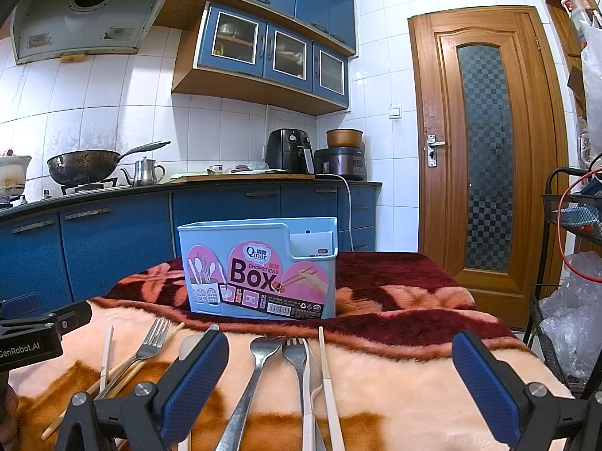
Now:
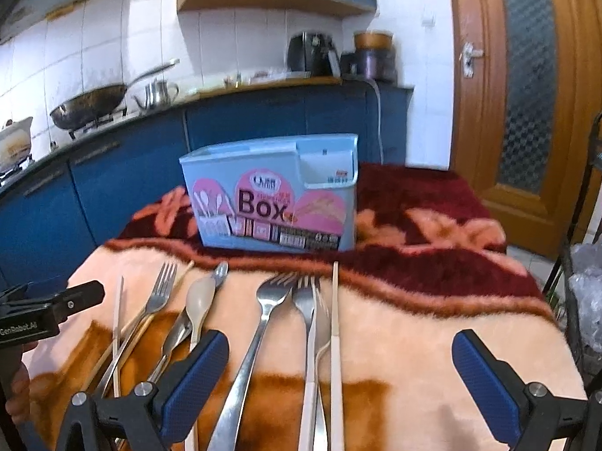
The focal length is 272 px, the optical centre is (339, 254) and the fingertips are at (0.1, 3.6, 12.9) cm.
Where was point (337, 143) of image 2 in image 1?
[319, 223]
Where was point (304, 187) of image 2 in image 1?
[292, 258]
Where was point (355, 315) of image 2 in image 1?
[343, 365]
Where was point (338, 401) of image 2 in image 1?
[337, 430]
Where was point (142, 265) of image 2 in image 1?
[131, 322]
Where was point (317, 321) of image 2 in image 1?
[310, 367]
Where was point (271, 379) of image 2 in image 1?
[267, 418]
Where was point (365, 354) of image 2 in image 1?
[356, 394]
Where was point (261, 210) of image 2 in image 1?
[252, 279]
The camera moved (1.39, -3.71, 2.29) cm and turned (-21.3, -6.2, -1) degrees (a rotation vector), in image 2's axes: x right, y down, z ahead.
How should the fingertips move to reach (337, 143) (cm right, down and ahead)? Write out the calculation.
Same point in image 1: (319, 223)
Lens distortion: too large to triangulate
Estimated depth ≈ 27.3 cm
Right of the camera ≈ -0.2 cm
Down from the camera ≈ -11.8 cm
From the fingertips = (right, down, depth) - fingertips = (-0.2, -11.8, 27.3) - (0.1, 3.6, 12.9) = (-0.3, -15.4, 14.4) cm
Between the fingers? no
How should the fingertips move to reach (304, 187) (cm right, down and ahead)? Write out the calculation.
Same point in image 1: (292, 258)
Lens distortion: too large to triangulate
Estimated depth ≈ 24.2 cm
Right of the camera = (x - centre x) * depth / focal length = (304 - 339) * 24.2 / 272 = -3.1 cm
Down from the camera = (y - centre y) * depth / focal length = (187 - 254) * 24.2 / 272 = -6.0 cm
From the fingertips = (right, down, depth) - fingertips = (-3.1, -6.0, 24.2) - (0.1, 3.6, 12.9) = (-3.2, -9.6, 11.3) cm
Between the fingers? no
